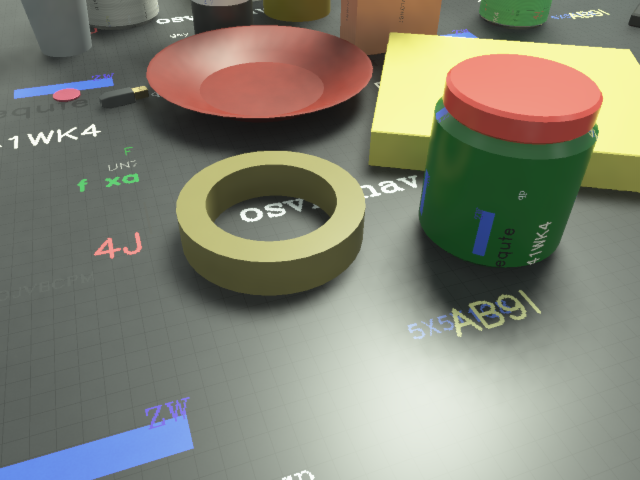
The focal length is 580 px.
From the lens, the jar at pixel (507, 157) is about 28 cm away.
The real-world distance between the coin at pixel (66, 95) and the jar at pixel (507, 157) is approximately 37 cm.
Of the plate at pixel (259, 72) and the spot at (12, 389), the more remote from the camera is the plate at pixel (259, 72).
